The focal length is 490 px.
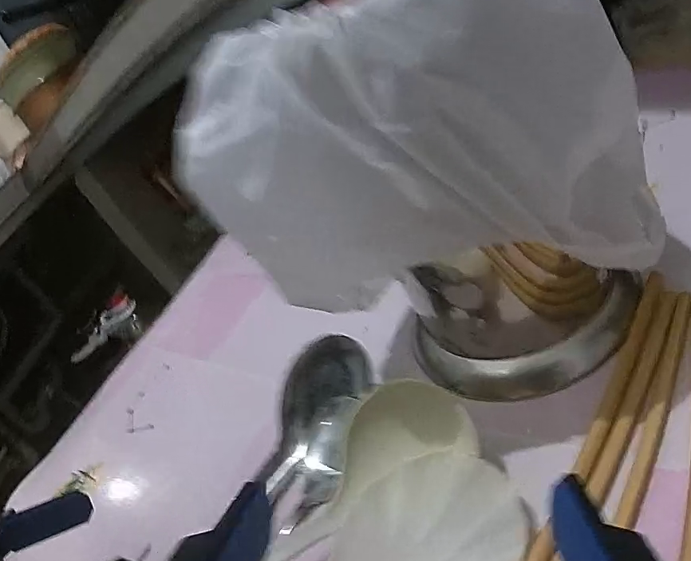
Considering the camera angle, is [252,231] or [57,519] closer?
[252,231]

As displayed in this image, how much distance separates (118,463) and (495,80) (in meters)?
0.331

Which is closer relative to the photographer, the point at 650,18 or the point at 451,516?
the point at 451,516

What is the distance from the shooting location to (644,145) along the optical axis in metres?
0.287

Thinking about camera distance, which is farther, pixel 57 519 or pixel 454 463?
pixel 57 519

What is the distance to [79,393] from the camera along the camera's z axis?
131.2cm

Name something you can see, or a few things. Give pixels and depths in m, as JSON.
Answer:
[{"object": "white rice paddle", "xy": [414, 557], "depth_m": 0.158}]

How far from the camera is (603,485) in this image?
0.139 metres

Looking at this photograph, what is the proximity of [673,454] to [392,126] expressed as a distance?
0.142 m

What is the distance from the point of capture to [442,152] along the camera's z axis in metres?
0.129

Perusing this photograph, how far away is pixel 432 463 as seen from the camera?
0.609 ft

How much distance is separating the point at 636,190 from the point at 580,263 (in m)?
0.042

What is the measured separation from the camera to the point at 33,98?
0.910m

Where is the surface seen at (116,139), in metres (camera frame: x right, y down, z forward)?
(-0.540, -0.348, 1.041)

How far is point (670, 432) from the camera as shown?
0.464 feet

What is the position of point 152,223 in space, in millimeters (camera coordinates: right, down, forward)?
(-462, -149, 1110)

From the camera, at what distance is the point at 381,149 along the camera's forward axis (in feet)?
0.425

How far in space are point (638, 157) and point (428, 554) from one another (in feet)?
0.530
